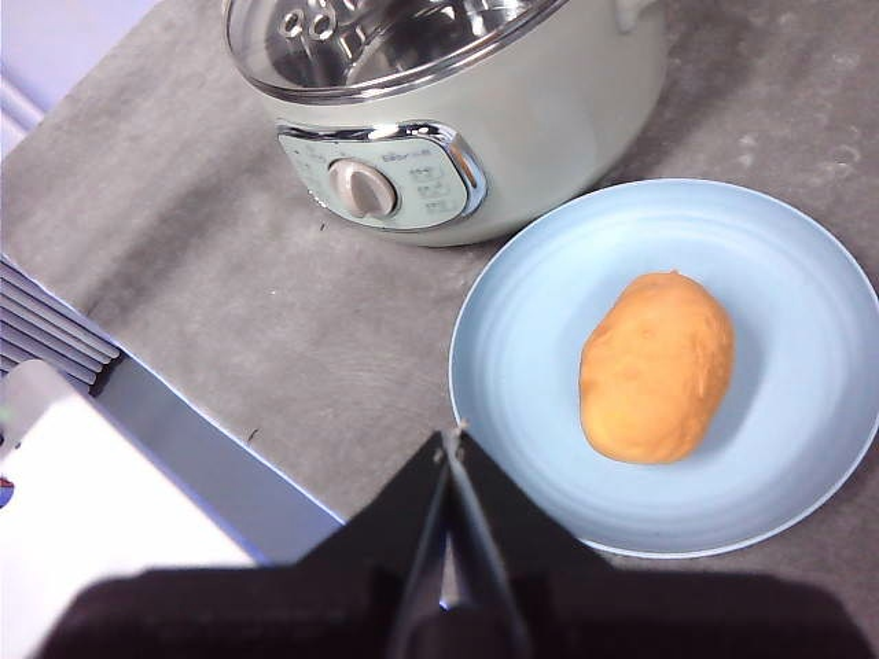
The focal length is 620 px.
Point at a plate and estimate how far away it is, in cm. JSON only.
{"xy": [791, 431], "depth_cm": 27.9}
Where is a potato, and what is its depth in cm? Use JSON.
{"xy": [657, 357], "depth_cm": 25.9}
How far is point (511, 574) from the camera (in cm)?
7.7
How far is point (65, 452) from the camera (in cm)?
43.5
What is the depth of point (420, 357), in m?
0.37
